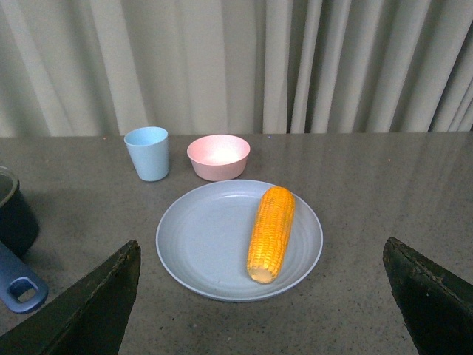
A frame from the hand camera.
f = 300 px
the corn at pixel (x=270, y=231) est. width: 4.8 cm.
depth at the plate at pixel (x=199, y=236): 42.4 cm.
